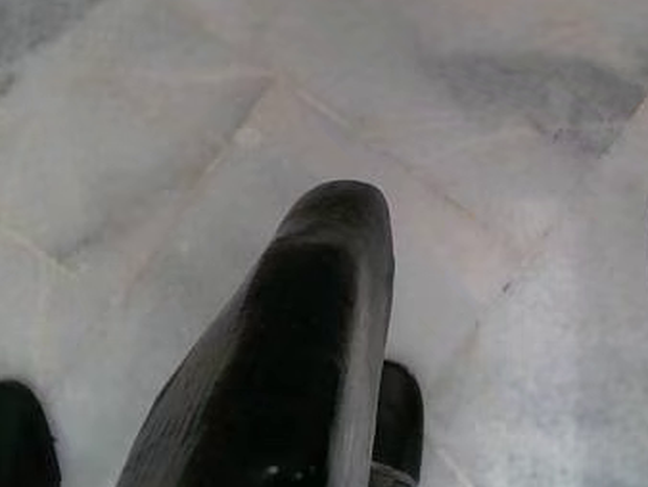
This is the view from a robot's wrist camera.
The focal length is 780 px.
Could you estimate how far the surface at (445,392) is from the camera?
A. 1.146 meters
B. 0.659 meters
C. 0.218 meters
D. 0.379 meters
B

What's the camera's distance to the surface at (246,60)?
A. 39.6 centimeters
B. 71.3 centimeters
B

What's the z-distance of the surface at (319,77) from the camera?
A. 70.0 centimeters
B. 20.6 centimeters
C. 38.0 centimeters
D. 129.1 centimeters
A

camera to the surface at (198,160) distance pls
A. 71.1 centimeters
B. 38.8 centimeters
A

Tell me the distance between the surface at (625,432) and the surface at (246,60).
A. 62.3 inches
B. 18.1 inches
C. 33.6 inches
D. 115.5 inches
B

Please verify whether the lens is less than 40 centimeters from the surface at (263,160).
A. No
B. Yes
A

